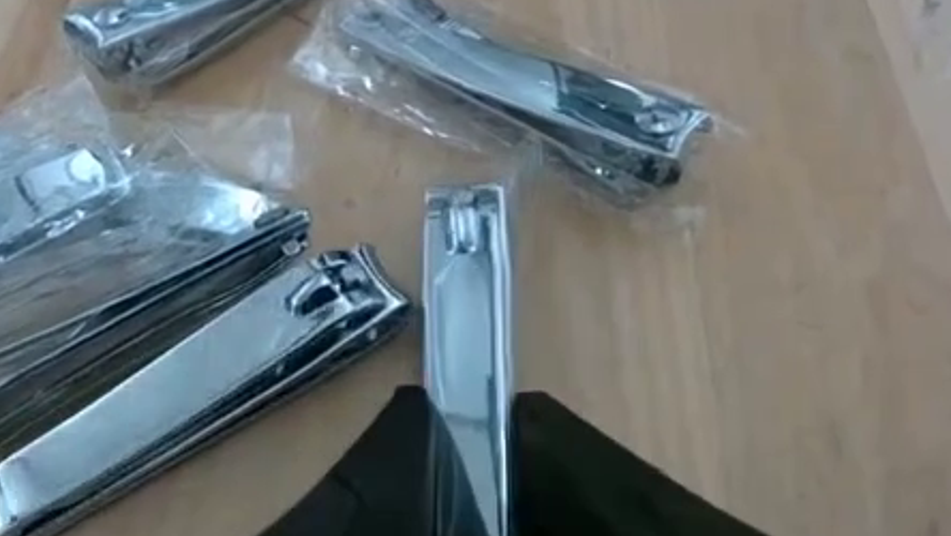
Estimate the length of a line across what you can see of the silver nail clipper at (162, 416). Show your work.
Actual span: about 1.4 cm
Endpoints: (137, 373), (187, 458)
Span in the image = sqrt((187 - 137)^2 + (458 - 373)^2) = 99 px
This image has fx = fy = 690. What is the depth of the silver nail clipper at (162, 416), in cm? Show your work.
Distance = focal length * actual span / span in the image = 690 * 1.4 / 99 = 9.8 cm
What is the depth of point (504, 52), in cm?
12.1
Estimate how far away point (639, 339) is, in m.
0.099
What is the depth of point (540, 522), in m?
0.082
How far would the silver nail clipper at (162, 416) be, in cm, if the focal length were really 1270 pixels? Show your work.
Distance = focal length * actual span / span in the image = 1270 * 1.4 / 99 = 18.0 cm
